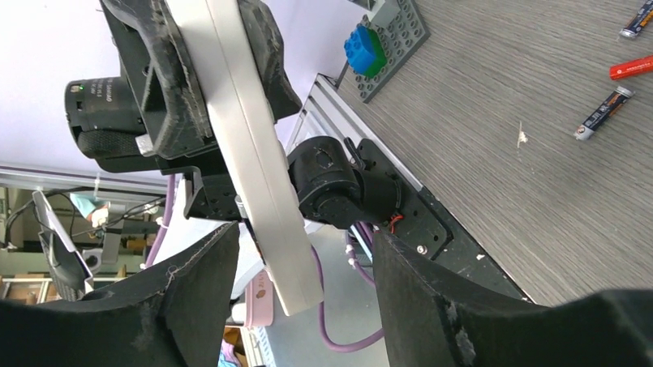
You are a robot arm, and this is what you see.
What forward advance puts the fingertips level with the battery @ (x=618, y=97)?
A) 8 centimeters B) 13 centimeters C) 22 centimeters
B
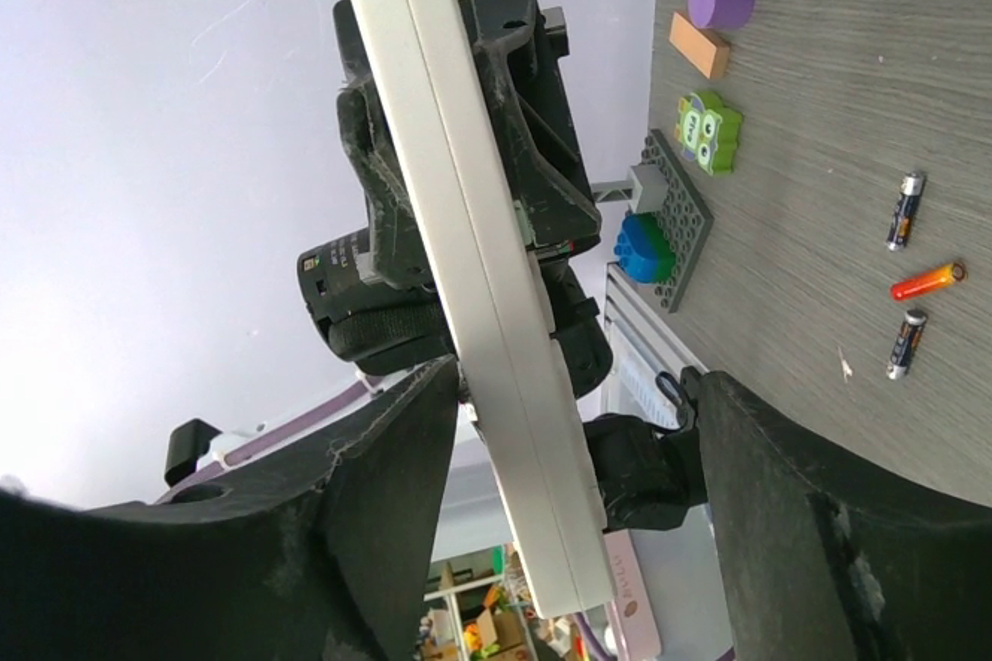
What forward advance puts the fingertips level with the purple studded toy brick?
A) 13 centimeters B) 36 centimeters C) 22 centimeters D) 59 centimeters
B
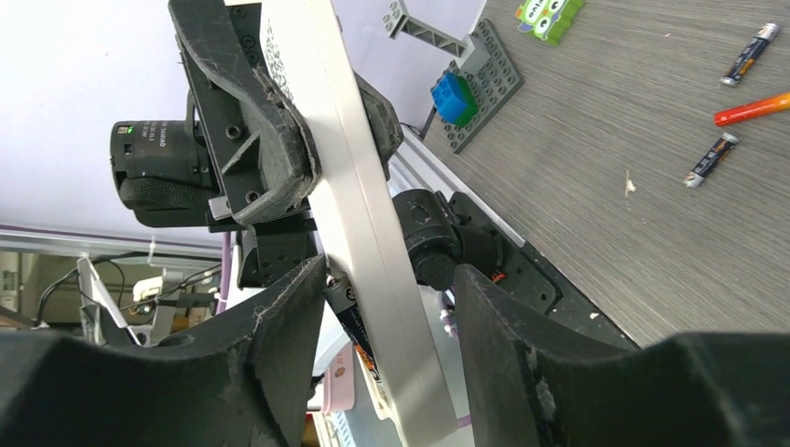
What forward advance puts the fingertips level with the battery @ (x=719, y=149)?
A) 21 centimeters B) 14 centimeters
B
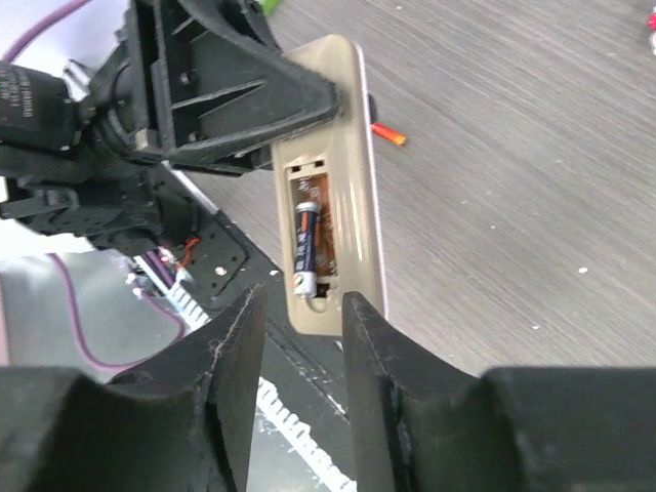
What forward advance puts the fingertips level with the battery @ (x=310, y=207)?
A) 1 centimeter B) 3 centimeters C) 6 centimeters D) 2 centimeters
C
